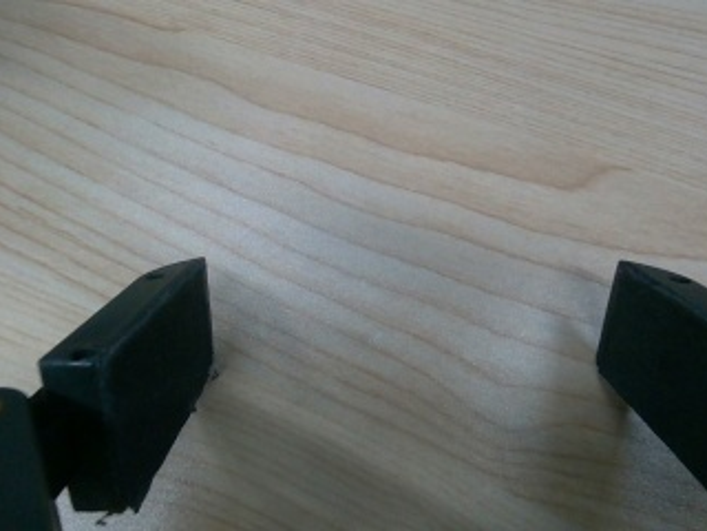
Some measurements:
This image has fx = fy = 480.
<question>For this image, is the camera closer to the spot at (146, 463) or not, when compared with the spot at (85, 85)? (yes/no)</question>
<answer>yes</answer>
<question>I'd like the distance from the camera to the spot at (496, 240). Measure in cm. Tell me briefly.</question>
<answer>Relative to the camera, the spot at (496, 240) sits at a depth of 11.4 cm.</answer>
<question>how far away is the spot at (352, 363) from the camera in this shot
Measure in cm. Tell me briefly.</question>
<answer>The camera sees the spot at (352, 363) at a depth of 10.2 cm.</answer>
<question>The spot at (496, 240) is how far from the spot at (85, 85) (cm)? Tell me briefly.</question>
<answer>The real-world distance between the spot at (85, 85) and the spot at (496, 240) is approximately 12.3 cm.</answer>
